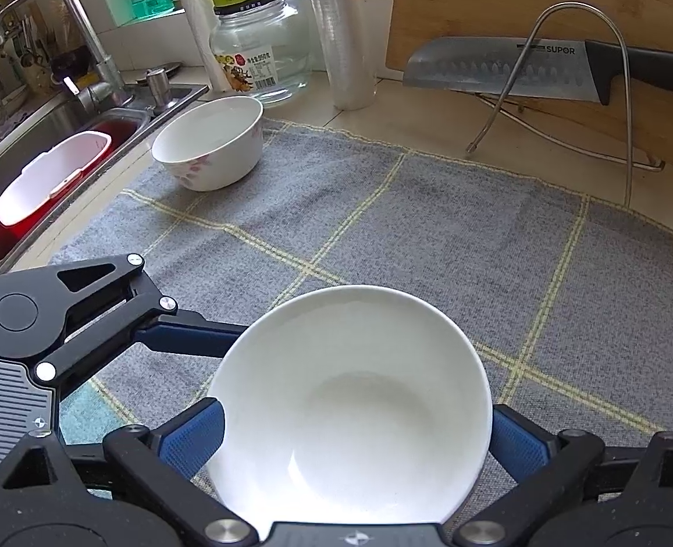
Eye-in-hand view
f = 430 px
1. How far does the camera sit from point (34,24)? Report lengths in inches.
Roughly 30.1 inches.
2. Give me the depth of point (337,61). Report lengths in inches.
Roughly 16.1 inches.
3. What is the distance between the camera and point (209,362)? Report lengths in inches.
Roughly 10.5 inches.
